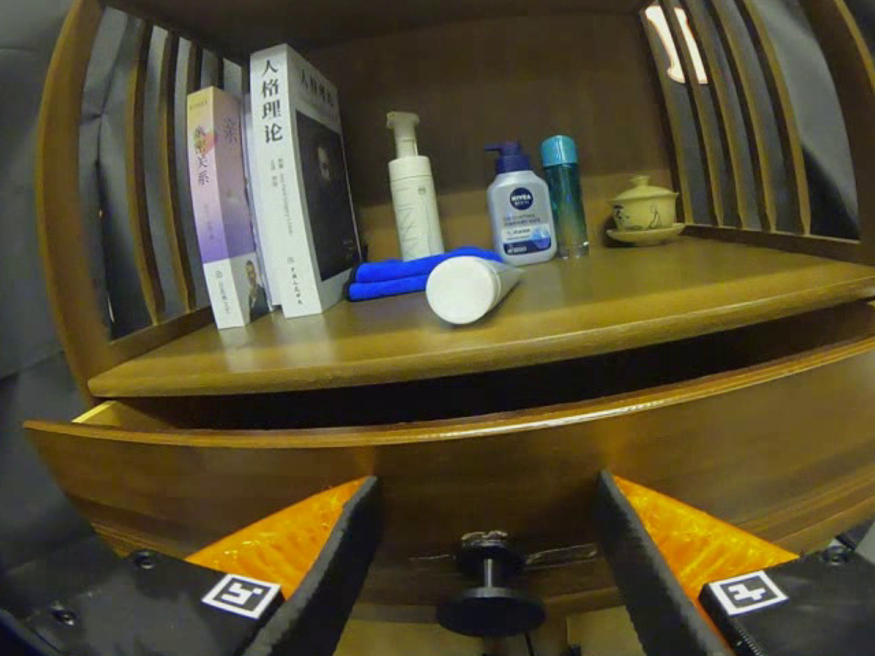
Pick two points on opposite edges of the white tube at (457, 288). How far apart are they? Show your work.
Physical span ~ 4.2 cm
Endpoints: (427, 282), (501, 298)
Span in pixels = sqrt((501 - 427)**2 + (298 - 282)**2) = 76 px
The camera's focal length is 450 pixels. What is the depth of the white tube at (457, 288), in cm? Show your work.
Distance from the camera = focal length * physical span / span in pixels = 450 * 4.2 / 76 = 24.9 cm
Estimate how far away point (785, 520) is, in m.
0.144
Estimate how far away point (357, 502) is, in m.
0.121
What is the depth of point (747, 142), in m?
0.349
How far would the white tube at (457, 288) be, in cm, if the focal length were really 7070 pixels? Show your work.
Distance from the camera = focal length * physical span / span in pixels = 7070 * 4.2 / 76 = 390.7 cm
